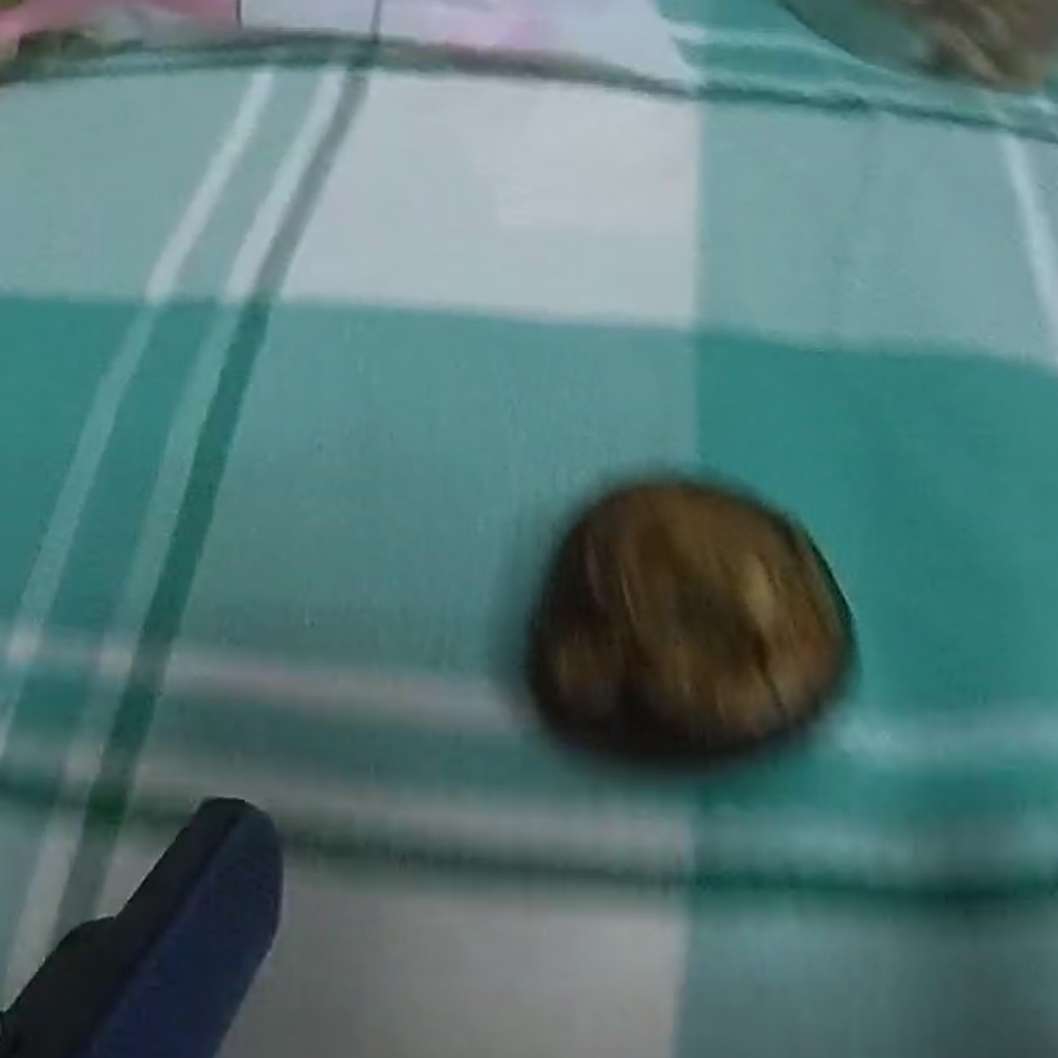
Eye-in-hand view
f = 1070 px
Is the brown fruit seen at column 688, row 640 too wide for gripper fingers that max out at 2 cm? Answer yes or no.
Yes.
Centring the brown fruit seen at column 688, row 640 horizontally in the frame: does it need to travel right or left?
Left.
